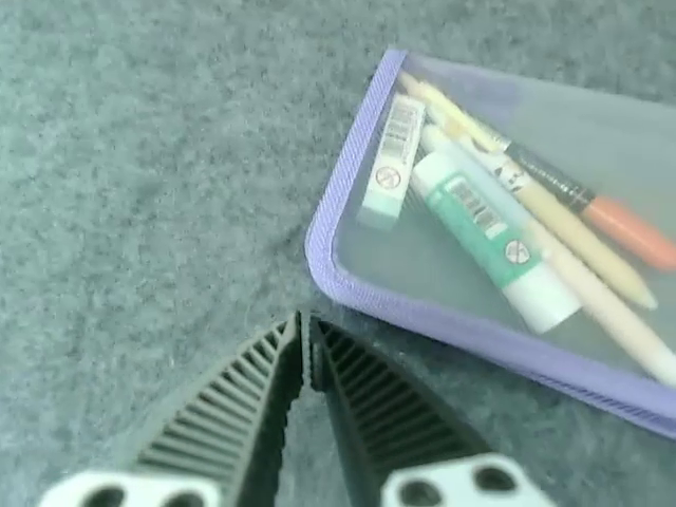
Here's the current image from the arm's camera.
Input: To grasp the small white block at (x=388, y=161), what opening width is needed (inches)?
Output: 0.7
Input: The green glue stick at (x=495, y=236) and the small white block at (x=388, y=161): distance (inches)?
Output: 2.2
Input: depth of the green glue stick at (x=495, y=236)
In inches, please.
Output: 7.7
